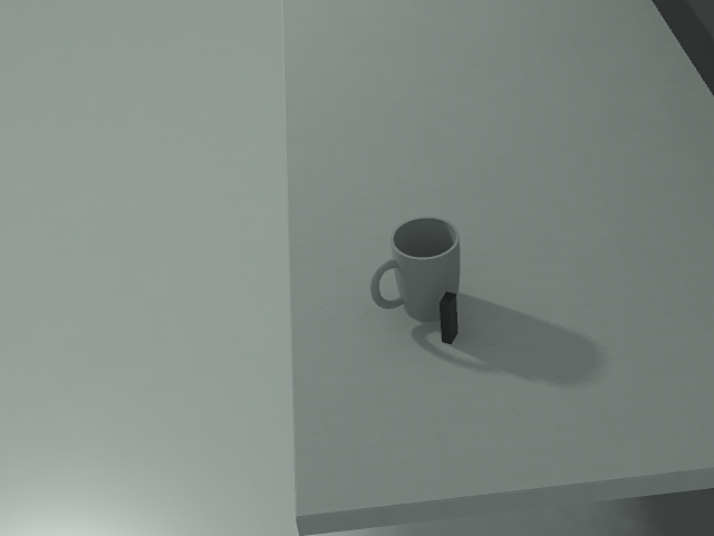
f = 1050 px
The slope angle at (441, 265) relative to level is 90 deg.
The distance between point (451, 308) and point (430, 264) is 5 cm.
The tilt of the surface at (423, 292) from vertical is 3 deg.
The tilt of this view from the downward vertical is 50 deg.
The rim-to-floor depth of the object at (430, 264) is 9 cm.
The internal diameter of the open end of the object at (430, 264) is 7 cm.
